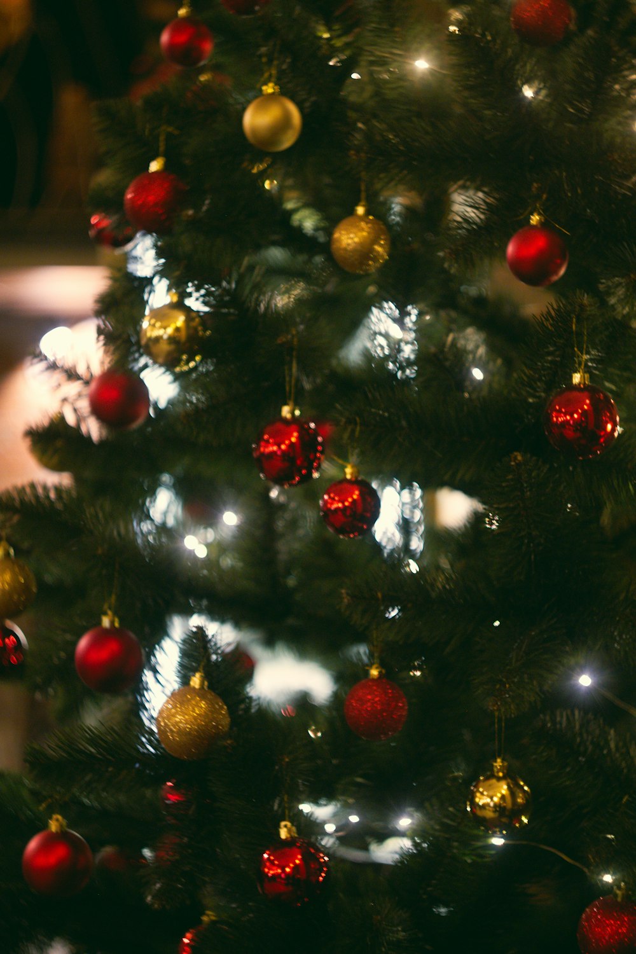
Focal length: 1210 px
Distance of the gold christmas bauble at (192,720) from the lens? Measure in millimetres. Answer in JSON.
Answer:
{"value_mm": 978}
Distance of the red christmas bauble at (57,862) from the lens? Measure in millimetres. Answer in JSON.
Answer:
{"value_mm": 1002}
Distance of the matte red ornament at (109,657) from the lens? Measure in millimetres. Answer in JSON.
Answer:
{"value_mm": 1053}
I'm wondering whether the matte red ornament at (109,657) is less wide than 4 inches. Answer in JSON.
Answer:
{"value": true}
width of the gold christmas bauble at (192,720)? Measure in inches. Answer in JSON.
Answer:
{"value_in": 2}
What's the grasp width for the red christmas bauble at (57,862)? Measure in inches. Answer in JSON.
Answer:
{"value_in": 2}
